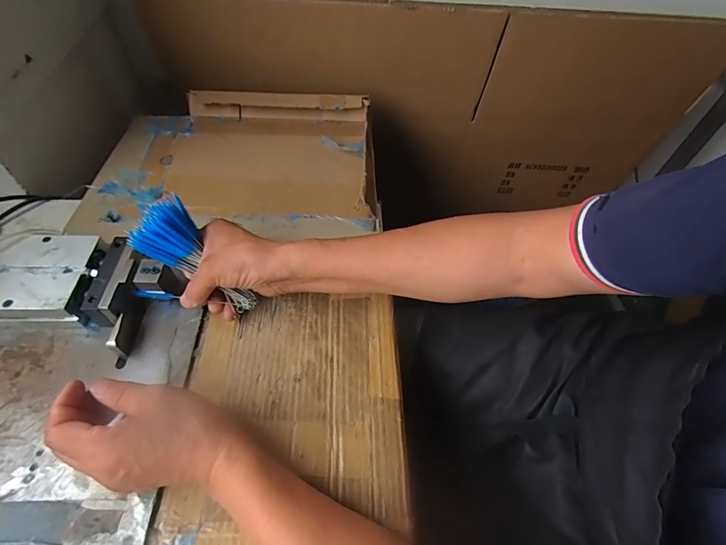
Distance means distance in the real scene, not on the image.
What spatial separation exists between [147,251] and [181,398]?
0.153 meters

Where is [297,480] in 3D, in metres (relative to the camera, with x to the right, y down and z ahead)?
(-0.053, 0.166, 0.301)

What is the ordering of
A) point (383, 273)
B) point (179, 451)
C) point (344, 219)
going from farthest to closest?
1. point (344, 219)
2. point (383, 273)
3. point (179, 451)

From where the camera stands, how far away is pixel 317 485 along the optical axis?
0.328m

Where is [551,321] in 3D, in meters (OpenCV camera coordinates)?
(0.232, 0.061, 0.466)

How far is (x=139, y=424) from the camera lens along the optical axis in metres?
0.279

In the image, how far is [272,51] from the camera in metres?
0.677

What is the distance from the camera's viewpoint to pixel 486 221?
0.361 metres

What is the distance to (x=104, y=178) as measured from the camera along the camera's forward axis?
55.1 centimetres

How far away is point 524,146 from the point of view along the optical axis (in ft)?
2.798

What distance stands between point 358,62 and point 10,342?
65.3 centimetres

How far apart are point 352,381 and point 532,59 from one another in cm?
64.8

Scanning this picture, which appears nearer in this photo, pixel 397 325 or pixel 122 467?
pixel 122 467

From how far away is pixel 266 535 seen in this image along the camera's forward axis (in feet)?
0.871

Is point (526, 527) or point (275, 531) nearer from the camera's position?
point (275, 531)

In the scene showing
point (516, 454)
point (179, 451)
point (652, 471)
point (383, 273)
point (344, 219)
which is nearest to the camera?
point (652, 471)

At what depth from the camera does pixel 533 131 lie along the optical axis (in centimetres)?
81.1

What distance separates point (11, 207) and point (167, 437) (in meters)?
0.458

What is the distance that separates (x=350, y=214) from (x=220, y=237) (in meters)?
0.202

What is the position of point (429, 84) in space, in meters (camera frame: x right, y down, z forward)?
(0.128, -0.359, 0.721)

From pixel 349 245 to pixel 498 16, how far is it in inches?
19.92

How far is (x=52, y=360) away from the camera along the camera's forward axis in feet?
1.246

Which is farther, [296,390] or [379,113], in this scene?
[379,113]
